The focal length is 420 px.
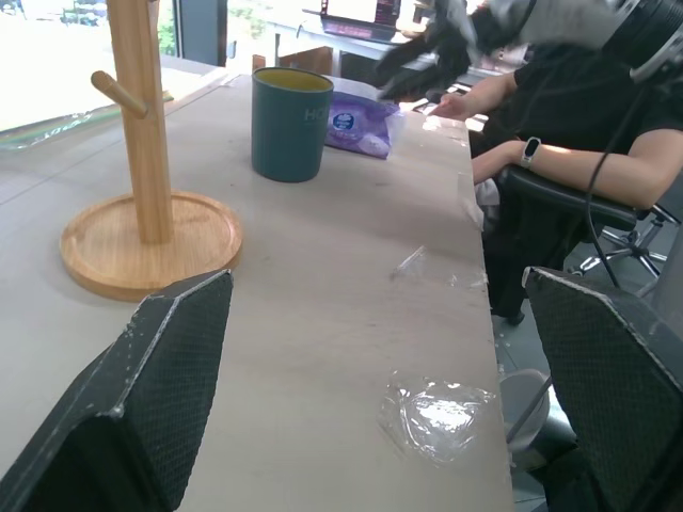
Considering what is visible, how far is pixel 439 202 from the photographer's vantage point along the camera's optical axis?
1.508ft

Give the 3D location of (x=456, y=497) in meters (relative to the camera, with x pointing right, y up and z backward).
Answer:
(0.056, -0.117, -0.203)

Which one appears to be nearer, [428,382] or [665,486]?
[665,486]

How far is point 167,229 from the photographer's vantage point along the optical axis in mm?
301

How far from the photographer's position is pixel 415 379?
0.846 ft

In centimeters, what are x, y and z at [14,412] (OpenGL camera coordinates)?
(-15.3, -7.2, -19.4)

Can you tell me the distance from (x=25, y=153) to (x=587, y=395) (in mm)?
485

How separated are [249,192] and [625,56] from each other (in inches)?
14.47

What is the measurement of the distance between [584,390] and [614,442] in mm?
11

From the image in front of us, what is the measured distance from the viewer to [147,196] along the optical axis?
0.279 meters

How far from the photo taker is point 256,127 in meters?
0.410

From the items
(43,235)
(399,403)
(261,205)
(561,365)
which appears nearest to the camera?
(561,365)

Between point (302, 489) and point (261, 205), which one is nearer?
point (302, 489)

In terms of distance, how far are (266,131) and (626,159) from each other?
684 millimetres

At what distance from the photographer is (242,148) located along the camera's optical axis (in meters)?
0.484

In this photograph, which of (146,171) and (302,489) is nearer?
(302,489)

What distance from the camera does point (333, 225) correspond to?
0.384 metres

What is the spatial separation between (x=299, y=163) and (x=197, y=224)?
0.135 m

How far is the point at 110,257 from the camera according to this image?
0.283 meters

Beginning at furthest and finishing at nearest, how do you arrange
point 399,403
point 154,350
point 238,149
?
point 238,149, point 399,403, point 154,350

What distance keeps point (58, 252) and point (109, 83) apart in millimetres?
140

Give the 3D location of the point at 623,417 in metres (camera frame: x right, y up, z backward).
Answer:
(0.045, -0.026, -0.066)

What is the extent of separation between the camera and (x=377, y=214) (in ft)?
1.354
